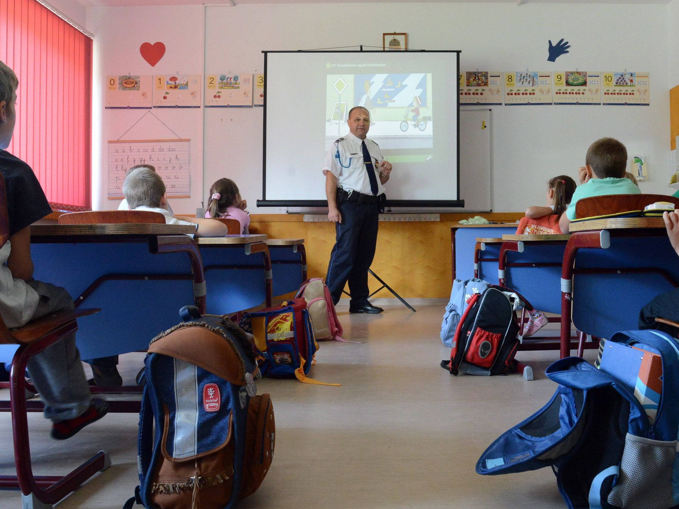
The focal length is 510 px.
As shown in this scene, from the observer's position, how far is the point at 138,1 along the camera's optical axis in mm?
4845

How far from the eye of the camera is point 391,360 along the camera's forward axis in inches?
94.9

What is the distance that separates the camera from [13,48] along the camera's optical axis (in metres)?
3.96

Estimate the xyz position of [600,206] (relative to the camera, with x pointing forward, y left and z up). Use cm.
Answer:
(170, -90, 16)

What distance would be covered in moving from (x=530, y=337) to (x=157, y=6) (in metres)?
4.45

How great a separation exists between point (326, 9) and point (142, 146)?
216cm

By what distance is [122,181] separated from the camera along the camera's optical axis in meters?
4.91

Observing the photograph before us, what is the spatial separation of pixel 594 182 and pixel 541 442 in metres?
1.41

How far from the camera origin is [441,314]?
159 inches

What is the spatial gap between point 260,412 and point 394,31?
4.40m

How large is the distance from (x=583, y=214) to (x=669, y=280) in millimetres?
363

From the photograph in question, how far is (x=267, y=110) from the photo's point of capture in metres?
4.70

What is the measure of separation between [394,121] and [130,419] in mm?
3620

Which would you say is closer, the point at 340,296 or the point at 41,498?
the point at 41,498

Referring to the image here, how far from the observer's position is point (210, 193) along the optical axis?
172 inches

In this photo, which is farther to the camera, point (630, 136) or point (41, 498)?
point (630, 136)

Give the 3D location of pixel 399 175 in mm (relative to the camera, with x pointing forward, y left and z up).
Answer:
(4658, -553, 731)

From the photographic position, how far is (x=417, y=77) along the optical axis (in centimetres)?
458

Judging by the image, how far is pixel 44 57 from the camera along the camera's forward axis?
4.32 metres

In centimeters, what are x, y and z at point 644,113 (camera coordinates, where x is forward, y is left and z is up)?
(462, -287, 132)
